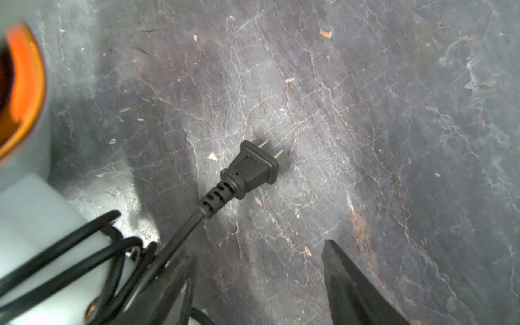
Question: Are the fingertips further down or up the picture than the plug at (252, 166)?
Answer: Down

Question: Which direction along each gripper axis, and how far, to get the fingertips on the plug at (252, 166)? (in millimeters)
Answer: Left: 3 millimetres, then up: 34 millimetres, then forward: 35 millimetres

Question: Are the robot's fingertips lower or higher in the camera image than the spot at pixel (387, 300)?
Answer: Higher

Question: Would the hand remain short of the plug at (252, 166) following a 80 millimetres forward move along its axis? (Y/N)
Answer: N

